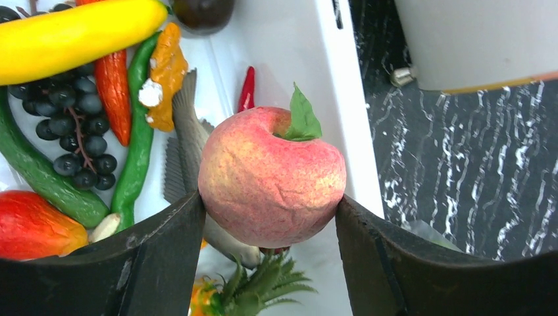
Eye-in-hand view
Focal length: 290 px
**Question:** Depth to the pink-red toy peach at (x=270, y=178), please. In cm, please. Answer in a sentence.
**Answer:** The pink-red toy peach at (x=270, y=178) has a depth from the camera of 11 cm.

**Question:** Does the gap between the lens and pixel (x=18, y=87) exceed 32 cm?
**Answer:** No

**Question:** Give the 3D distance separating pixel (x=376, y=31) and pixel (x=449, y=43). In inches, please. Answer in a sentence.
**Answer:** A string stretched from pixel (x=376, y=31) to pixel (x=449, y=43) would measure 5 in.

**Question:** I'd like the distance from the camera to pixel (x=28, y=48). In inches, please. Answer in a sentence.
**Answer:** Relative to the camera, pixel (x=28, y=48) sits at a depth of 7 in.

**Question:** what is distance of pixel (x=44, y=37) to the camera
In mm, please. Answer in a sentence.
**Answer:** Pixel (x=44, y=37) appears at a camera distance of 188 mm.

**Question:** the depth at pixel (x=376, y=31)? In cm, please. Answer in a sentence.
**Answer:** Relative to the camera, pixel (x=376, y=31) sits at a depth of 37 cm.

